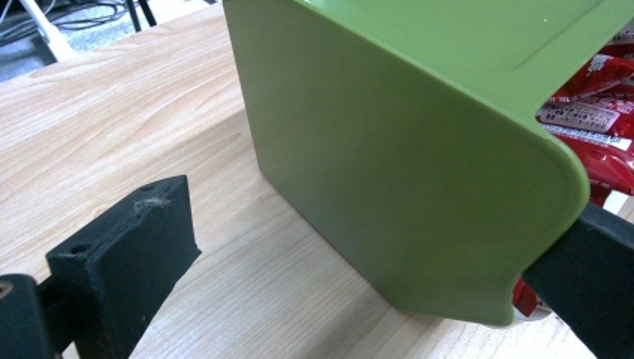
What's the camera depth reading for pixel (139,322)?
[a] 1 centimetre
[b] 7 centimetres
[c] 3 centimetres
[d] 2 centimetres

b

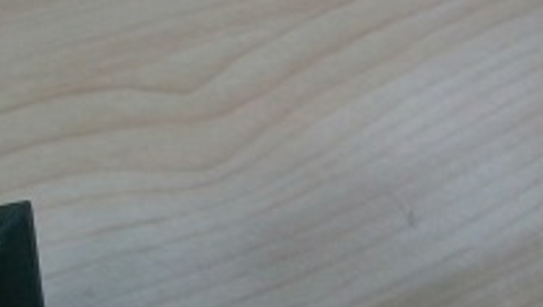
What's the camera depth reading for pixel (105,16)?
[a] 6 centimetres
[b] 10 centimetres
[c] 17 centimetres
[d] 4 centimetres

c

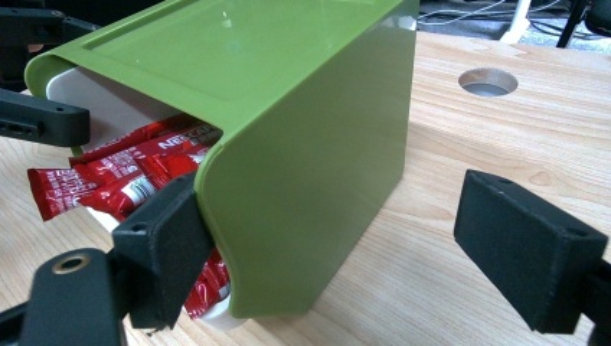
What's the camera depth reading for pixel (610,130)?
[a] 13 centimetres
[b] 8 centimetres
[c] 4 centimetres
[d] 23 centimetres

d

